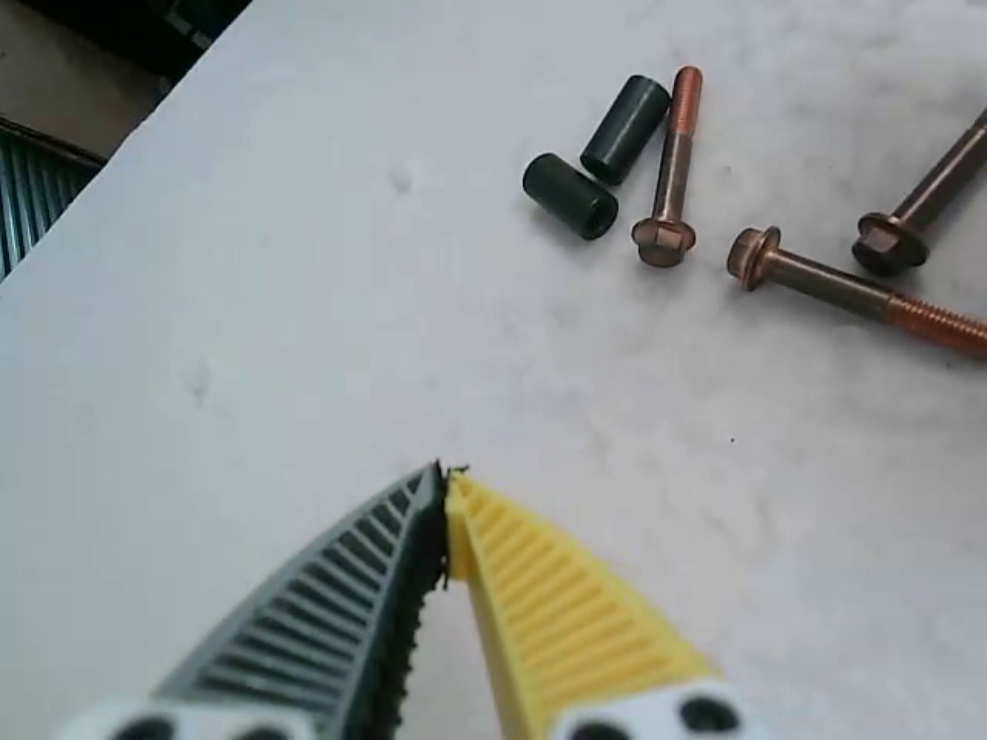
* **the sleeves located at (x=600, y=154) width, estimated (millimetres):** 18
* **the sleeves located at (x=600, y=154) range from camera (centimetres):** 25.6
